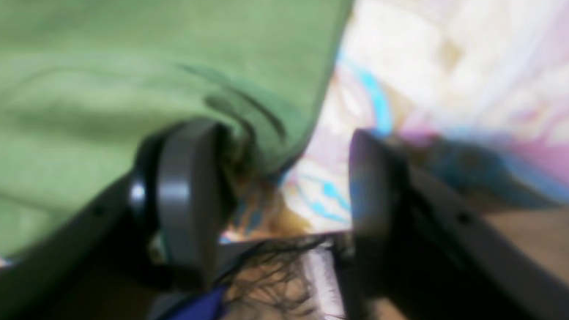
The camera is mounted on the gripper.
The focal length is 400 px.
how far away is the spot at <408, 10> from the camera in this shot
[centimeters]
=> 11.4 centimeters
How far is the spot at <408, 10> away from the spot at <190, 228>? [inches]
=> 3.3 inches
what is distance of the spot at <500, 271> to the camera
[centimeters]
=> 6.3 centimeters
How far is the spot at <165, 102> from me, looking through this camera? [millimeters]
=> 126 millimeters
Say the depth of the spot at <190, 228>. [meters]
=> 0.086 meters
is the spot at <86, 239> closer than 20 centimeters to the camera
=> Yes
